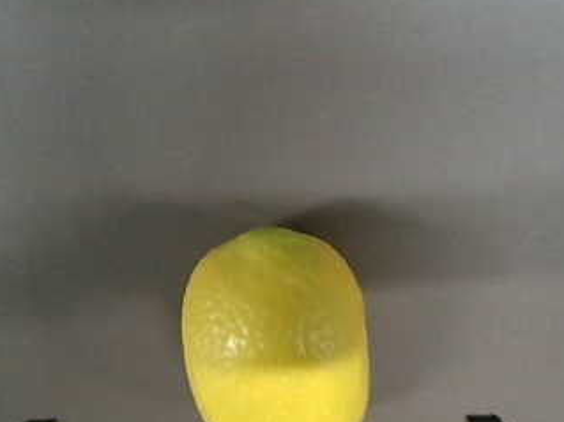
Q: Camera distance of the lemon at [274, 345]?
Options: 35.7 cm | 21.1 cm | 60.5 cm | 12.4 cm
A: 21.1 cm
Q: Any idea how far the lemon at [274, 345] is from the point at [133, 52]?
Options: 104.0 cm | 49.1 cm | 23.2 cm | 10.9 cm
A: 10.9 cm
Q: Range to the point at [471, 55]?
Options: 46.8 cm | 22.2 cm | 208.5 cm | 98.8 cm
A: 22.2 cm
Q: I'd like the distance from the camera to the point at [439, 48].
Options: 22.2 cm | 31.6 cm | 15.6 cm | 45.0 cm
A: 22.2 cm
